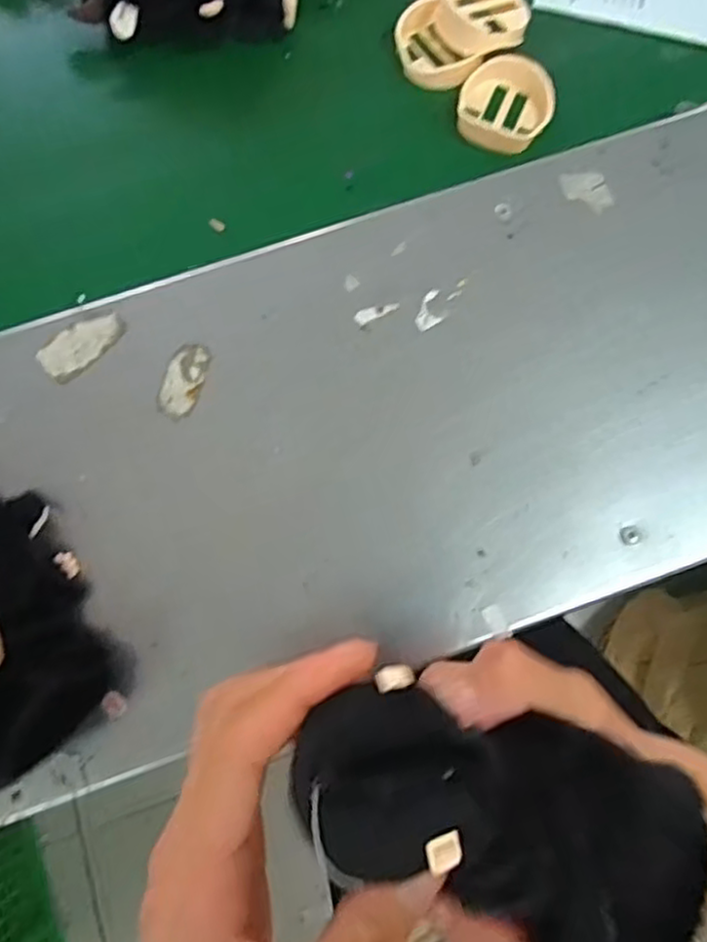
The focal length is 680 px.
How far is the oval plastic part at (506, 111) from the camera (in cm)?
42.7
